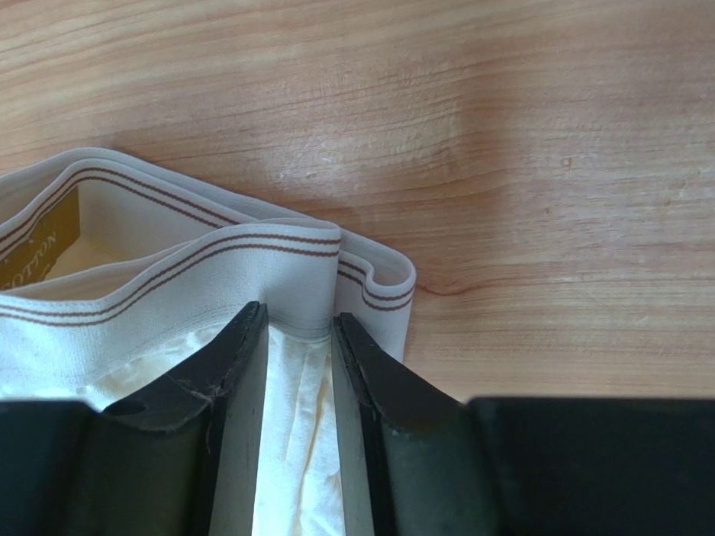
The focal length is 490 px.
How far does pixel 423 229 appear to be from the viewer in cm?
14.4

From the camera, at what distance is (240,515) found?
8.9cm

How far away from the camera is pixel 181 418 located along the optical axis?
6.6 centimetres

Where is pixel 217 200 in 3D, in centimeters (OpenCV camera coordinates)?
(-4.4, -2.1, 15.0)

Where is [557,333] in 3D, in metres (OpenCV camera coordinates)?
(0.056, 0.019, 0.147)

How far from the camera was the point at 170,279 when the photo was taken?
13.6cm

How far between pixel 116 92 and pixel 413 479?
0.149 meters

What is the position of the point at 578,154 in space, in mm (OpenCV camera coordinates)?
(54, -28, 128)

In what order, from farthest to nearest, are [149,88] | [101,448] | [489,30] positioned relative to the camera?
[149,88] → [489,30] → [101,448]

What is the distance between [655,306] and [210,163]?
132 mm

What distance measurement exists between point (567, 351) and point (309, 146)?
9.5 centimetres

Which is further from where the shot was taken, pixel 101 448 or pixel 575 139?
pixel 575 139

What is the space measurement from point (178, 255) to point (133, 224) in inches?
1.21

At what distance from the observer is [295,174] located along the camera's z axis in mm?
146

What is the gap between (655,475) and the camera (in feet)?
0.110

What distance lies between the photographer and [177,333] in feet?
0.471

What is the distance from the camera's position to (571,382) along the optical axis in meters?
0.151

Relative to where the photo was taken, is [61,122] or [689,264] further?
[61,122]

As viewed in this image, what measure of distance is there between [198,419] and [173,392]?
2.0 centimetres

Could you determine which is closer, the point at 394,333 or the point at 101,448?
the point at 101,448

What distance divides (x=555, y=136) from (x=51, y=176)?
0.148m

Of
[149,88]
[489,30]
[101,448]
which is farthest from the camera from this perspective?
[149,88]

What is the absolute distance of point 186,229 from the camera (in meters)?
0.148
